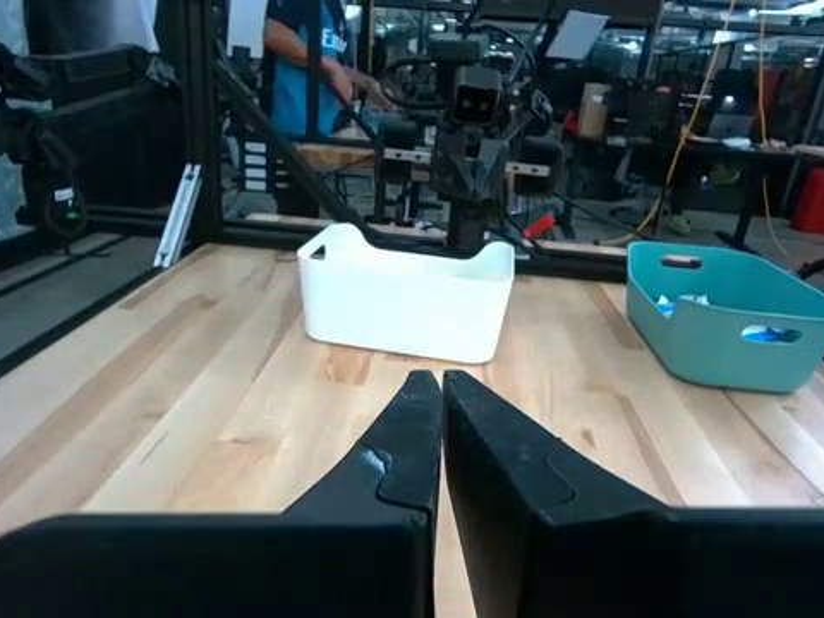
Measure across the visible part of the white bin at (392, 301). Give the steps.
True span ≈ 17.9 cm
Edges: (301, 280), (505, 305)
Span in pixels = √((505 − 301)² + (305 − 280)²) = 206 px
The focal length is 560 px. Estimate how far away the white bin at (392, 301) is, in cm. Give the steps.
Distance from the camera = focal length × true span ÷ span in pixels = 560 × 17.9 ÷ 206 = 48.7 cm
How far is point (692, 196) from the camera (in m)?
3.681
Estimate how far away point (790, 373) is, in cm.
47.1
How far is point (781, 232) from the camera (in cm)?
393.8
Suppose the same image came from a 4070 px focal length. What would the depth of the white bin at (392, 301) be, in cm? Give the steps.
Distance from the camera = focal length × true span ÷ span in pixels = 4070 × 17.9 ÷ 206 = 353.7 cm
